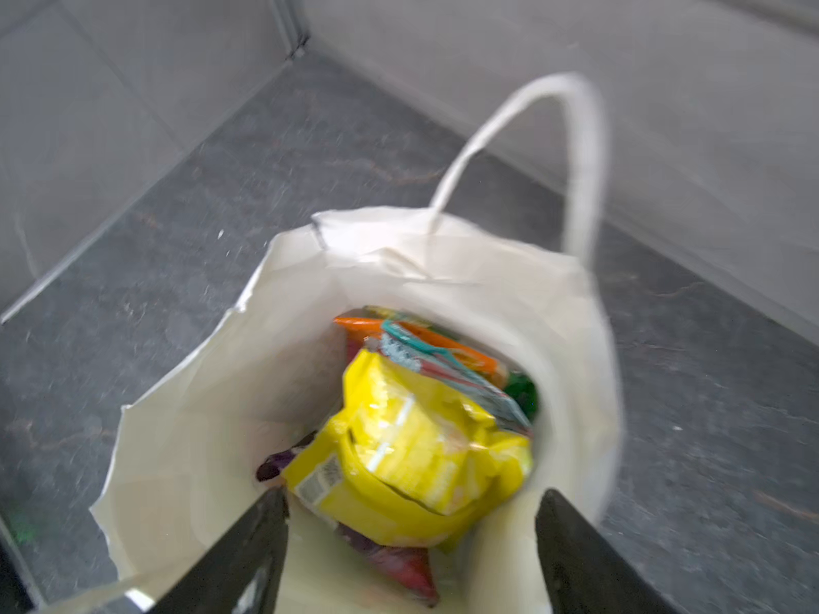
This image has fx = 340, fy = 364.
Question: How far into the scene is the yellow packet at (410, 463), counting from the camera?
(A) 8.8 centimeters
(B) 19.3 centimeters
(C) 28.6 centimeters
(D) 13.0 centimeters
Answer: B

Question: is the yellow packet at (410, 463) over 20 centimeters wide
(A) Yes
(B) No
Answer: B

